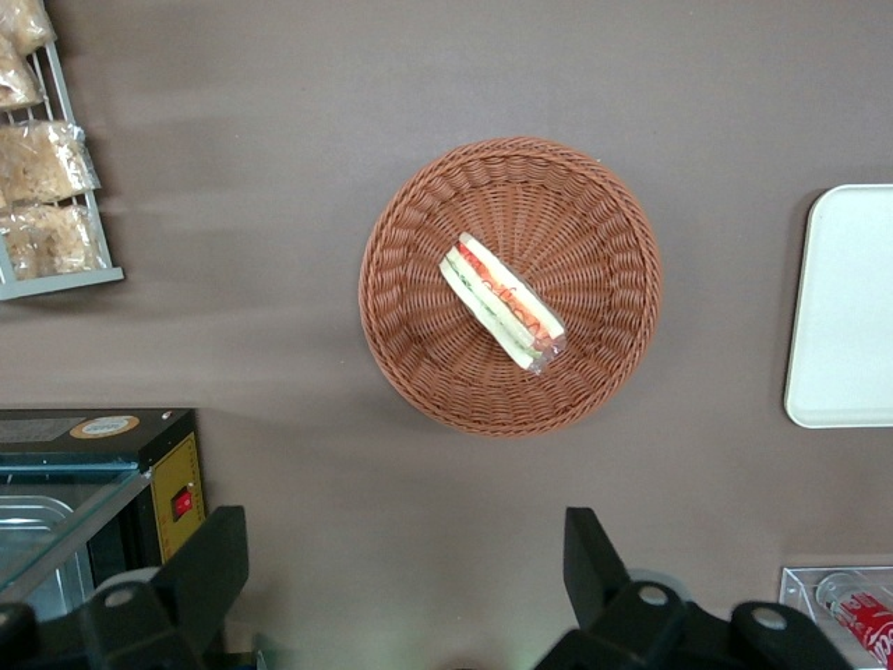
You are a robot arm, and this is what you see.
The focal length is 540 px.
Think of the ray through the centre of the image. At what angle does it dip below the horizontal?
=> 77°
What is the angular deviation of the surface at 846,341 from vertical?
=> 90°
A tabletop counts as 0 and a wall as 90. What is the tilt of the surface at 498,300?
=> 43°
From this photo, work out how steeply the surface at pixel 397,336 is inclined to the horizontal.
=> 56°
